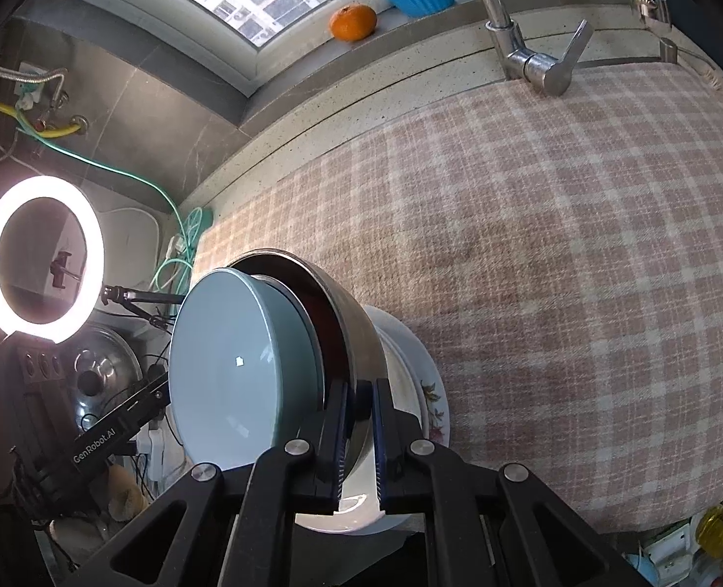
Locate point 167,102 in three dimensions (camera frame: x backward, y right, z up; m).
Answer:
(-0.370, -0.333, 0.338)

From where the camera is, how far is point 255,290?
0.377ft

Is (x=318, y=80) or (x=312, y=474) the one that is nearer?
(x=312, y=474)

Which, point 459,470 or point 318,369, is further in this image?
point 318,369

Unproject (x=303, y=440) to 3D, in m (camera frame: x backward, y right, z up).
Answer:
(-0.078, -0.016, -0.041)

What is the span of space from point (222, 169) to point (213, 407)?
56.2 centimetres

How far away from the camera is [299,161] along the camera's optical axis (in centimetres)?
46.4

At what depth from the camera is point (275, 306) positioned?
0.113m

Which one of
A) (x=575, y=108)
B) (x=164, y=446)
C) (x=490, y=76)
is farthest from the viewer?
(x=164, y=446)

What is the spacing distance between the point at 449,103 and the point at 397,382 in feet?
0.978

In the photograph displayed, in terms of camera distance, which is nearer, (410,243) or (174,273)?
(410,243)

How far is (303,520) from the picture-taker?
0.187m

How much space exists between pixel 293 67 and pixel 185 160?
286mm

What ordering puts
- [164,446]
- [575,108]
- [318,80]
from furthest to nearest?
[164,446] → [318,80] → [575,108]

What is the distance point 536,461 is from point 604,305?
12.1 centimetres

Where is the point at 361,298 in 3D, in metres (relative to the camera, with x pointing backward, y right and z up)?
(-0.280, 0.000, -0.004)

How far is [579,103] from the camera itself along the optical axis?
0.653 feet

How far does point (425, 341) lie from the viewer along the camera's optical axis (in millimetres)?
231

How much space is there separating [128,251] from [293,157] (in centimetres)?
45.6

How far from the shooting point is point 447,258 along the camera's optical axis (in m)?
0.241

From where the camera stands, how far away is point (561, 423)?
16.1cm

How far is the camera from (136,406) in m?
0.133

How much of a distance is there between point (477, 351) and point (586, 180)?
0.172 meters
